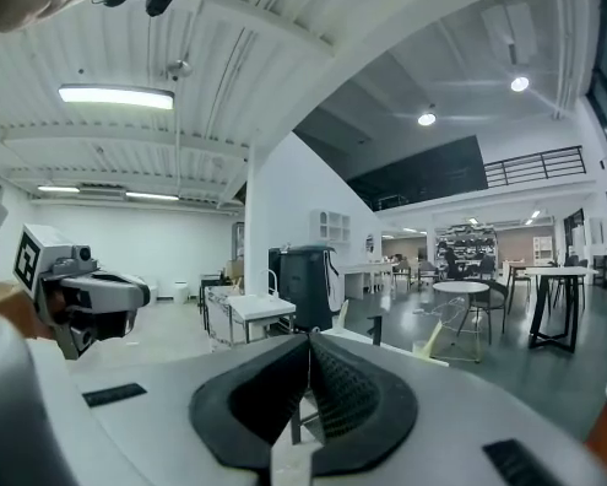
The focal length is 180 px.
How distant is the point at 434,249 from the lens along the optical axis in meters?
5.54

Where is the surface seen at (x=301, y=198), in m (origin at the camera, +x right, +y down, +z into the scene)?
(-0.052, -0.907, 3.684)

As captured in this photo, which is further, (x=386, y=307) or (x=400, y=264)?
(x=400, y=264)

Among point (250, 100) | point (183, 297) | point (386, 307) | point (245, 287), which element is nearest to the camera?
point (250, 100)

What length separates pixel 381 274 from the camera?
4.99 meters

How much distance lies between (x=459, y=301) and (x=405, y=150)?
589.3cm

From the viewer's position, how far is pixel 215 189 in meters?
3.91

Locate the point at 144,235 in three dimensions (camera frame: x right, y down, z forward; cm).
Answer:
(-428.9, -21.2, 413.3)

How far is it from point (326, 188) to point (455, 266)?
4.35m

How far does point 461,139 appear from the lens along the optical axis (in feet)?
15.00

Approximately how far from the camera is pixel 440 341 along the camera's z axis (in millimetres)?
1588

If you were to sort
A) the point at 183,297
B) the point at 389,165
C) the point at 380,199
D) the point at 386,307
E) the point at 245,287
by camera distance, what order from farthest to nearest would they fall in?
the point at 380,199, the point at 389,165, the point at 183,297, the point at 386,307, the point at 245,287

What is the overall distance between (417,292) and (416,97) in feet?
21.12

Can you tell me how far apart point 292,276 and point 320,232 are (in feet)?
5.68

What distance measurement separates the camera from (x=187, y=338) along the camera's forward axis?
7.908 feet

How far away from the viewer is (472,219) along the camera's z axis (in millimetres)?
4944

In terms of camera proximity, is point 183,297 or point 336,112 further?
point 336,112

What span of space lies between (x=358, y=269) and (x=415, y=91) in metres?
6.22

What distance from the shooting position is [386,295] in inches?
164.68

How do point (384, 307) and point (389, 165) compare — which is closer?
point (384, 307)

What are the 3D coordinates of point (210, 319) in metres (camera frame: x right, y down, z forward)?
(-1.202, 0.982, 2.153)

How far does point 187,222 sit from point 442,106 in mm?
9218

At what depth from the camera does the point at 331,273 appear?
2276 mm
